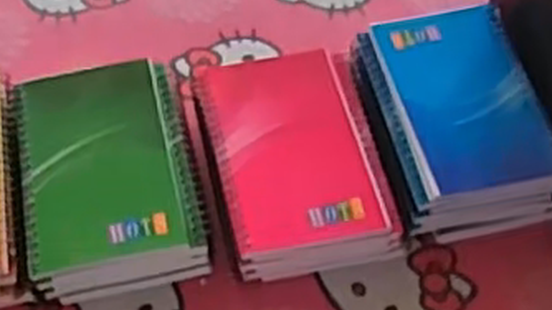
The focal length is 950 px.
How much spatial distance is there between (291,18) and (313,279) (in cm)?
19.9

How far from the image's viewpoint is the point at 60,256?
49.6 cm

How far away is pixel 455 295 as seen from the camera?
0.520 m

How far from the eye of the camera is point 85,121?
1.801 ft

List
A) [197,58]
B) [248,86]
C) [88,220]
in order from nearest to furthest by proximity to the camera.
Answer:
1. [88,220]
2. [248,86]
3. [197,58]

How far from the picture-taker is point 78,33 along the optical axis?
629mm

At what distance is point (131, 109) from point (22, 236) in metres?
0.098

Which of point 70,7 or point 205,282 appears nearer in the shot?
point 205,282

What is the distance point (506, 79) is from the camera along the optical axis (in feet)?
1.822

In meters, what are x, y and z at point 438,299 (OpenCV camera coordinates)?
(0.088, 0.078, 0.518)

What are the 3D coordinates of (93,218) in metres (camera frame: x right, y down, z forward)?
(-0.097, 0.034, 0.508)

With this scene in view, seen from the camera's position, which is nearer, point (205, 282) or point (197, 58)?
point (205, 282)

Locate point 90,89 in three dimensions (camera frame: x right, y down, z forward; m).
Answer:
(-0.109, -0.038, 0.560)

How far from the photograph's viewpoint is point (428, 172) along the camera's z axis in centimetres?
52.5

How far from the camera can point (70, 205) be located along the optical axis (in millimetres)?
514

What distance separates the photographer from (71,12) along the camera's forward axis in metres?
0.642

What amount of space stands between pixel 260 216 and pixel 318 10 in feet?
0.641

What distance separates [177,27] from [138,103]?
96 mm

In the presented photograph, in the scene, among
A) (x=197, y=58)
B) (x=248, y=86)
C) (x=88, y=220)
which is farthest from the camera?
(x=197, y=58)

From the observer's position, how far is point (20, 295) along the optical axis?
1.664 feet

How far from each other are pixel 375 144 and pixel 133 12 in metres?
0.203

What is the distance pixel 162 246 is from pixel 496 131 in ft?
0.649

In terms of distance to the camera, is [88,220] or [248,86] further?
[248,86]
